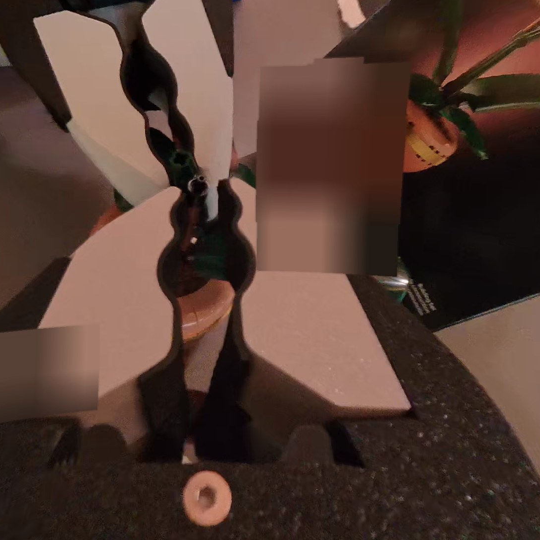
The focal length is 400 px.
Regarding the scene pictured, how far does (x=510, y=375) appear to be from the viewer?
1.103ft

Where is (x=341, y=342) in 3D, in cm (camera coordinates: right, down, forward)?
(1.2, 1.2, 7.9)

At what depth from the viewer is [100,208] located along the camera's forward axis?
26.0cm

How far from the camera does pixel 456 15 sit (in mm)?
224

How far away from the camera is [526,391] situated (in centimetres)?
33.5

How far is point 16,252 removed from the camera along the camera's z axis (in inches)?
8.99

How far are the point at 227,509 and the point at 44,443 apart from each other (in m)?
0.028

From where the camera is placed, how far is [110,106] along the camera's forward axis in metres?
0.130

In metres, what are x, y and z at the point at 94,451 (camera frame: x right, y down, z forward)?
(-0.026, 0.025, 0.057)

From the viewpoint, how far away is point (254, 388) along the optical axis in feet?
0.241

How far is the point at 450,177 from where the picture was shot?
9.05 inches

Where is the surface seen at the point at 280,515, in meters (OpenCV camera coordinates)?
(0.000, 0.029, 0.053)

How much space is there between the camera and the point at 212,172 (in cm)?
14.6
